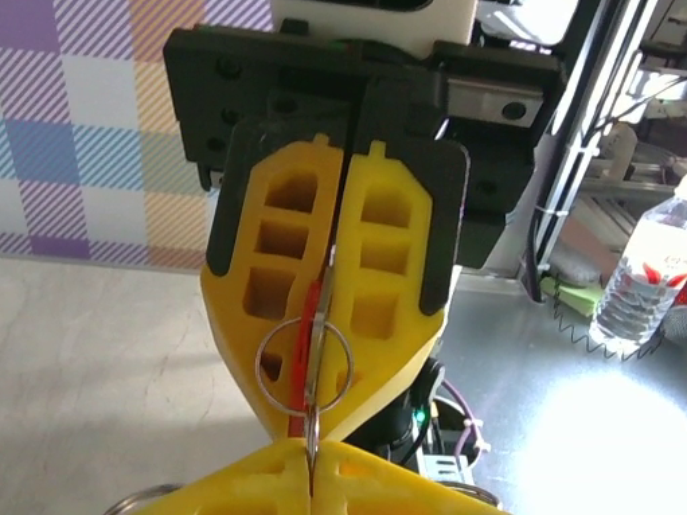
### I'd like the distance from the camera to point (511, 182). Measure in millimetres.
155

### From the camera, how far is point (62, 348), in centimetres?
55.6

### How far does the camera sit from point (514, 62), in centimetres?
13.7

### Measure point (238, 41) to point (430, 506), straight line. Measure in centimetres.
11.3

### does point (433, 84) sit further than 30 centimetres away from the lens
nope

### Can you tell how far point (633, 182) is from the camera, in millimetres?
1162

